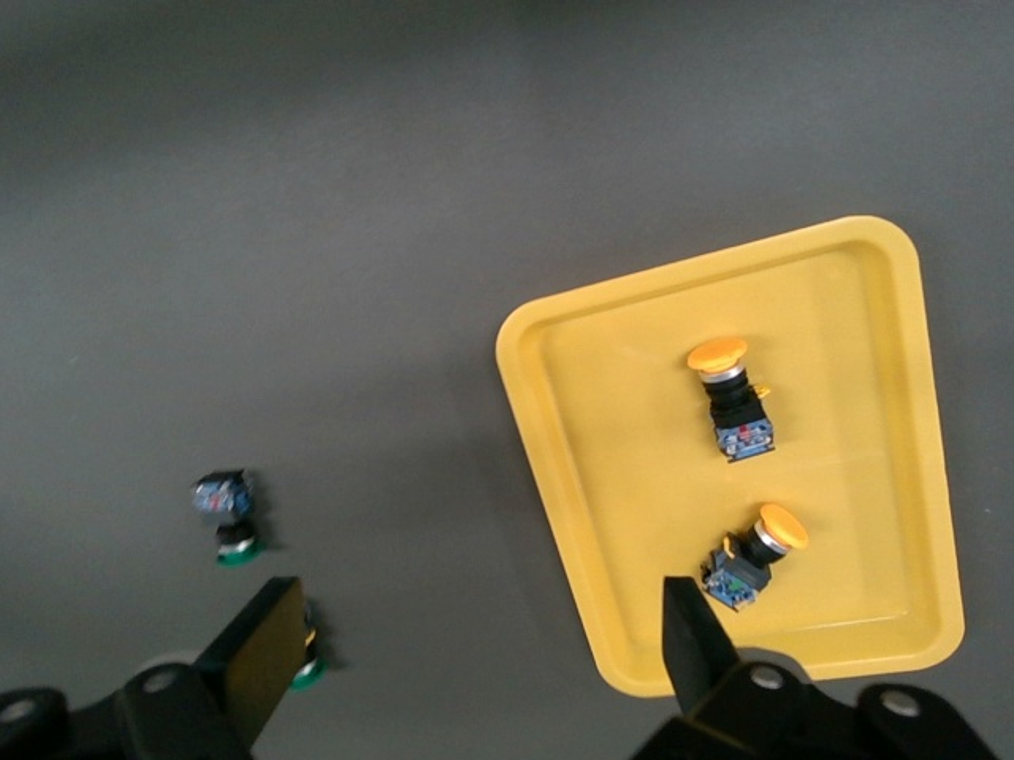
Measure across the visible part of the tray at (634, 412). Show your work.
Real size ≈ 26.4 cm
Opposite edges: (551, 526), (940, 429)
Size in pixels = √((940 − 551)² + (526 − 429)²) = 401 px
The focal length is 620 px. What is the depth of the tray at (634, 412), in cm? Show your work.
Depth = focal length × real size / size in pixels = 620 × 26.4 / 401 = 40.8 cm
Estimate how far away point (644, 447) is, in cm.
45.3
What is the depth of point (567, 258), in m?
0.423
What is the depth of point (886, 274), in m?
0.370
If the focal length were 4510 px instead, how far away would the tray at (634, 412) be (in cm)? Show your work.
Depth = focal length × real size / size in pixels = 4510 × 26.4 / 401 = 296.9 cm
